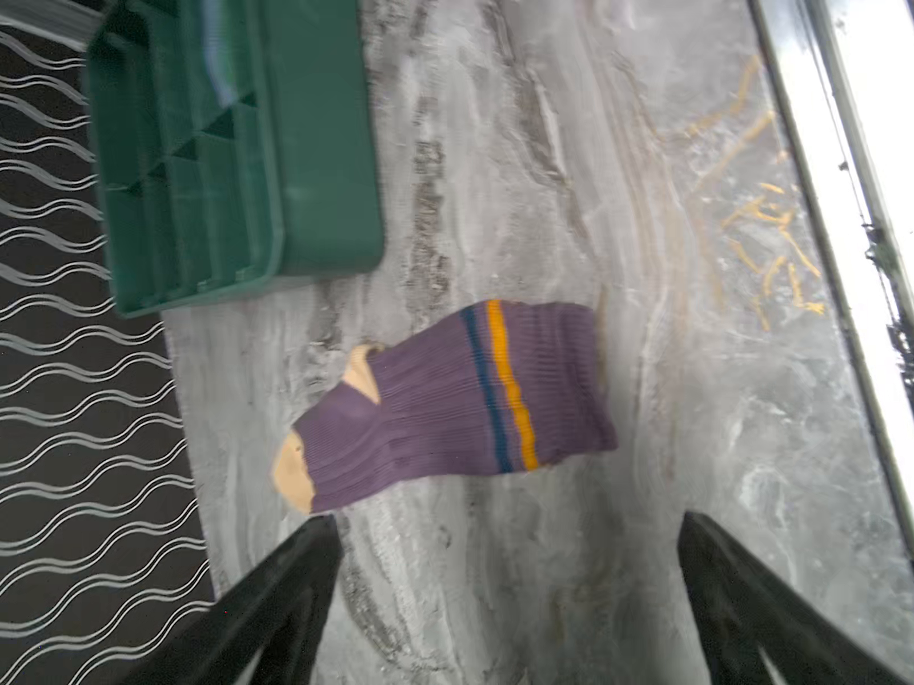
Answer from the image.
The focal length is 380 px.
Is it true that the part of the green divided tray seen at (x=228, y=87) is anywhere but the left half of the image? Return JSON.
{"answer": "no"}
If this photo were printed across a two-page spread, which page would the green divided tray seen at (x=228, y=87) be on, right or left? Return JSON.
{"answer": "left"}
